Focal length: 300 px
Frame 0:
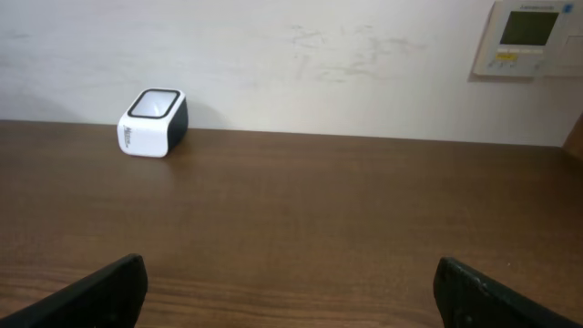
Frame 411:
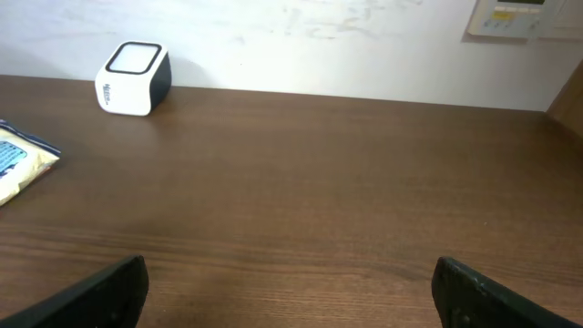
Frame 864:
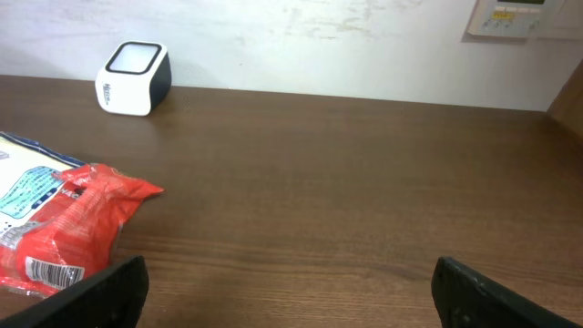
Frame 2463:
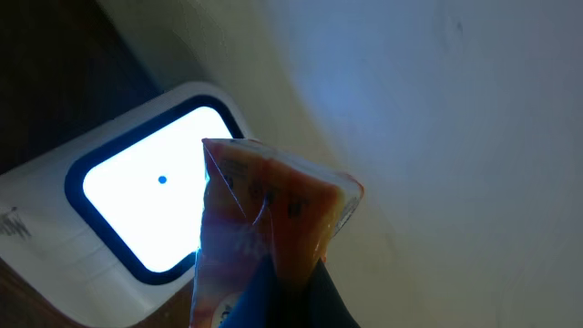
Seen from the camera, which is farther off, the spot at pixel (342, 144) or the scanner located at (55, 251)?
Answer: The spot at pixel (342, 144).
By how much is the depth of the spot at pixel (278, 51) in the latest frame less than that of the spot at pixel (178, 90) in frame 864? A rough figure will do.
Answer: 41 cm.
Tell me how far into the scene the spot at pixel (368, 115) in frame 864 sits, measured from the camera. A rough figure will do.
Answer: 56 cm.
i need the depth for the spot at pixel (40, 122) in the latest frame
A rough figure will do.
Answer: 17 cm.
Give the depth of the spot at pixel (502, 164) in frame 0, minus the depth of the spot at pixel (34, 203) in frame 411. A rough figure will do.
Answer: 22 cm.
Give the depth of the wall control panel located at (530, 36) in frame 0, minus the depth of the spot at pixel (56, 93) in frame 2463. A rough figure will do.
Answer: 34 cm.
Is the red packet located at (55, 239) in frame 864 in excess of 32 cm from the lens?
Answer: No.
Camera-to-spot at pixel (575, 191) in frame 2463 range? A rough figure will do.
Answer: 15 cm.
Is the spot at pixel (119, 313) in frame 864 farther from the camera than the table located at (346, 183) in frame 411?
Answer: No.
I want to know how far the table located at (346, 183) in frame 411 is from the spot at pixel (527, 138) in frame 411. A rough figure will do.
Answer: 39 cm.
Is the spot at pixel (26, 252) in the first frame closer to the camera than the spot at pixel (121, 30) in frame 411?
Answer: Yes.
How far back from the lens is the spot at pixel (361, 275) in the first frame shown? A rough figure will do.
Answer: 31 cm.
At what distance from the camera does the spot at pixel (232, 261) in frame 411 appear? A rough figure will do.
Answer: 28 cm.
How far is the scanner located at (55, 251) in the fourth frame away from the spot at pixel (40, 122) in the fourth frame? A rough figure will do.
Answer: 9 cm.
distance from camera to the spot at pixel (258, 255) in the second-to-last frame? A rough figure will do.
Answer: 29 cm.
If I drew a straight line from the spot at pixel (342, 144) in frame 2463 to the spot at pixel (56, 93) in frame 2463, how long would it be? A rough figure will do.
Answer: 18 cm.
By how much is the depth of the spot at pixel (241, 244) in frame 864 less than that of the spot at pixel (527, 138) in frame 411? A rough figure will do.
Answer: 24 cm.
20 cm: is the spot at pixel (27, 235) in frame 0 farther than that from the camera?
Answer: Yes.
